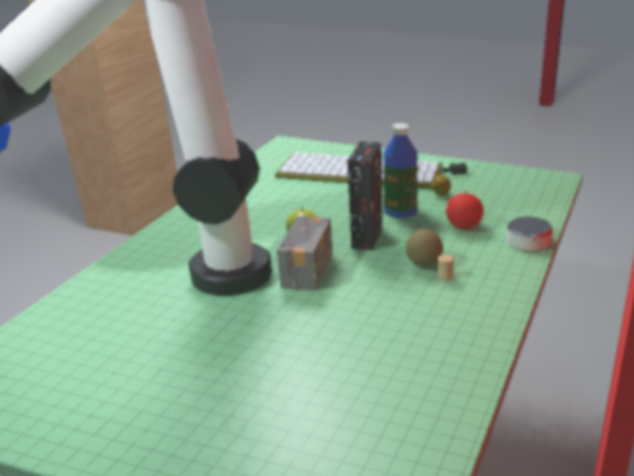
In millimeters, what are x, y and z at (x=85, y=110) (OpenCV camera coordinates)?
(-822, -453, 2814)

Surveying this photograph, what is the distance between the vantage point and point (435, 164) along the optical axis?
1661 millimetres

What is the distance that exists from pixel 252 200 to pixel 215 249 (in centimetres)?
36.4

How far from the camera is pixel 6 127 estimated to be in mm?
1269

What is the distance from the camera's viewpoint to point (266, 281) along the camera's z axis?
1263 mm

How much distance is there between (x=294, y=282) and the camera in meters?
1.237

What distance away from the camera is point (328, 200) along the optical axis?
156.0 cm

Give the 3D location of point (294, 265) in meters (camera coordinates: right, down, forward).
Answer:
(-0.036, 0.045, 1.221)

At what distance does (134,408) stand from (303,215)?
50.1 cm

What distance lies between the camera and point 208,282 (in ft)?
4.034

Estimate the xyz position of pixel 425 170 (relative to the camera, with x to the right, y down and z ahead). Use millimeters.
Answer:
(240, -151, 1636)

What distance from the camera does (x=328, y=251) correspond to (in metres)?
1.307

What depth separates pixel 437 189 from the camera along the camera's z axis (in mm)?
1528

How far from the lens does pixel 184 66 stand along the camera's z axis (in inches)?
43.26

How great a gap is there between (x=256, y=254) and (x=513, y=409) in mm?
994
